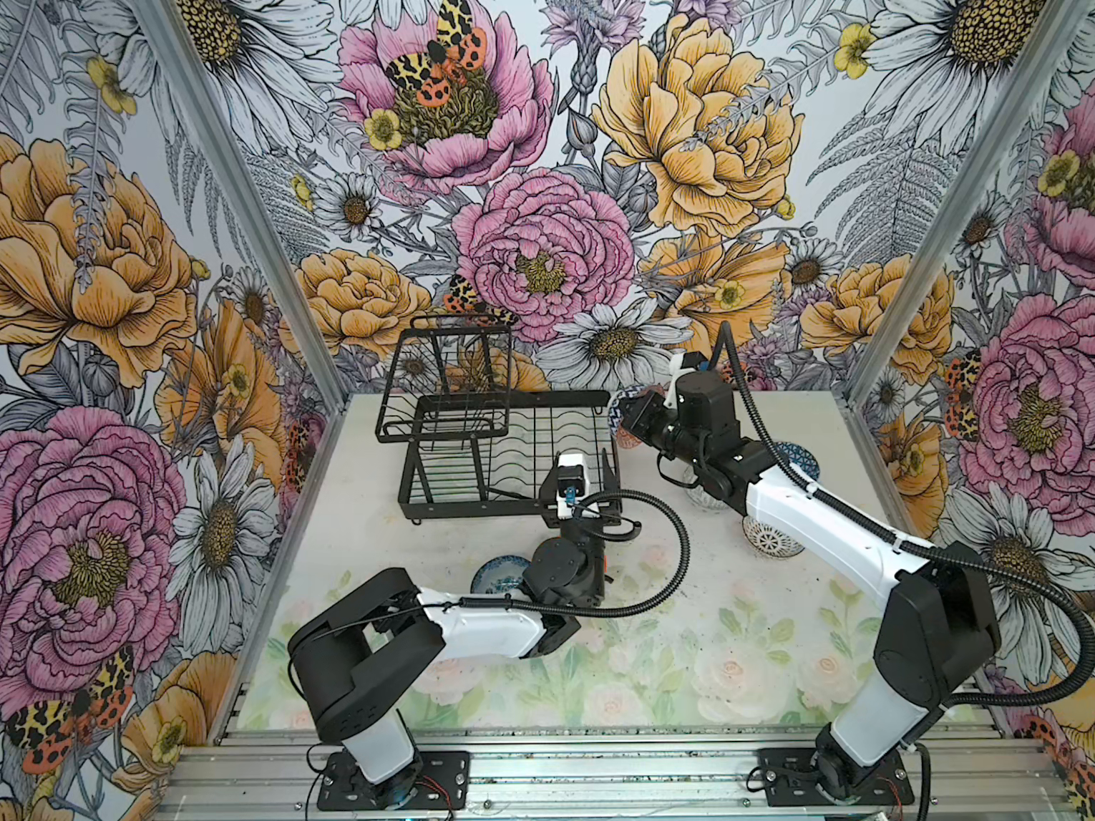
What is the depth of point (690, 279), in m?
1.056
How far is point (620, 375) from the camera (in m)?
1.239
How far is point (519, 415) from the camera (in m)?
1.162
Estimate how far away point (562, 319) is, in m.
1.119
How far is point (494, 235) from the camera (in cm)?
98.2
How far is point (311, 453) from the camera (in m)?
1.190
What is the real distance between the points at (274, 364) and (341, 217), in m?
0.302
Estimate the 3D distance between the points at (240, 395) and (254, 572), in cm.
31.0
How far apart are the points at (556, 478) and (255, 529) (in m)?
0.591
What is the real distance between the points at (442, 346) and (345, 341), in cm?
20.5
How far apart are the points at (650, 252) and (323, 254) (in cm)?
60.7
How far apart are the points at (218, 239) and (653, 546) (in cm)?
88.1
